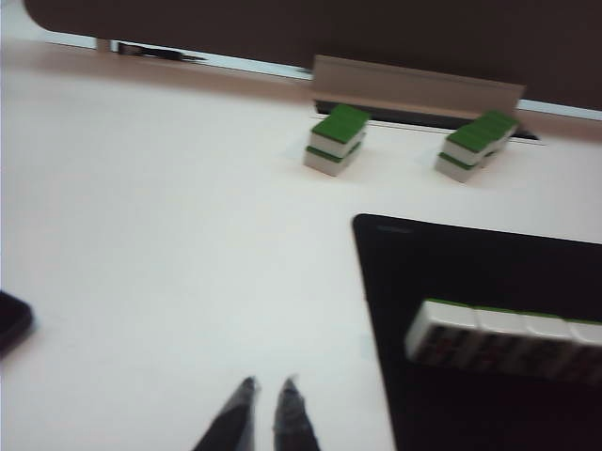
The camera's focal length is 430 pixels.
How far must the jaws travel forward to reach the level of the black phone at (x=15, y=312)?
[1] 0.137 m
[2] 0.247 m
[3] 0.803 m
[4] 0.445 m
1
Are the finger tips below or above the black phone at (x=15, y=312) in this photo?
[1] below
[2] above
1
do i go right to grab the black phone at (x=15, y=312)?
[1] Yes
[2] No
2
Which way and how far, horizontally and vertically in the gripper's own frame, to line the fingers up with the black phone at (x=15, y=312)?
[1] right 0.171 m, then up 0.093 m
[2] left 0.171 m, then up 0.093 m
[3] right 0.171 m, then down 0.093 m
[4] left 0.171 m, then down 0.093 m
4
